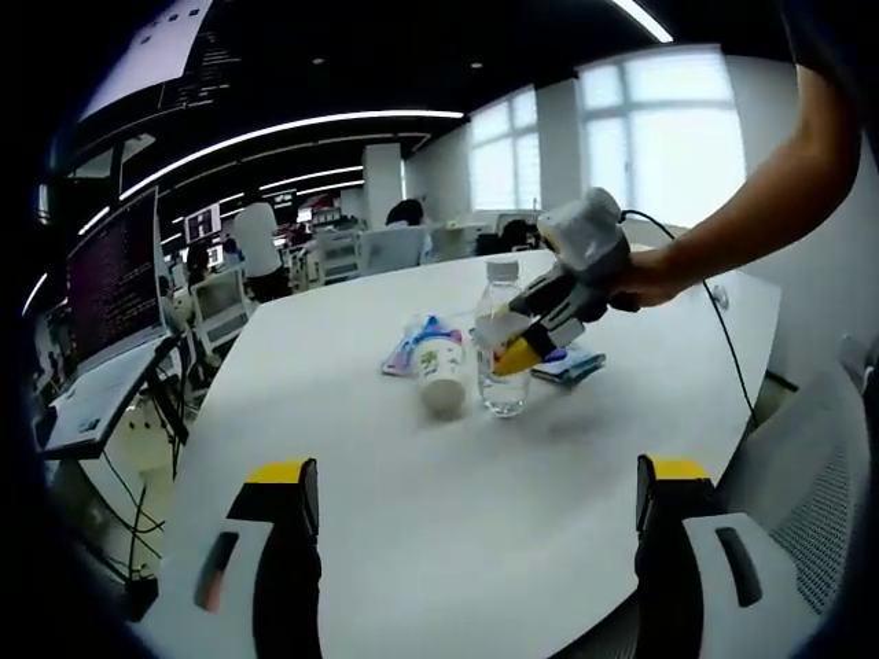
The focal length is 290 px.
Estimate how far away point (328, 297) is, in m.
0.870
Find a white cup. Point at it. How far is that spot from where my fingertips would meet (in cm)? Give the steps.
Where the fingertips would meet: at (462, 450), depth: about 12.4 cm
White cup: at (437, 357), depth: about 35.1 cm
Ahead = object depth - fingertip depth = 35.1 - 12.4 = 22.7 cm
Right of the fingertips: about -3.5 cm
Down from the fingertips: about -2.7 cm
Distance = sqrt(ahead^2 + right^2 + down^2) = sqrt(22.7^2 + (-3.5)^2 + (-2.7)^2) = 23.1 cm
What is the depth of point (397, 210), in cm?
198.1
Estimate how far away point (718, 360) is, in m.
0.385
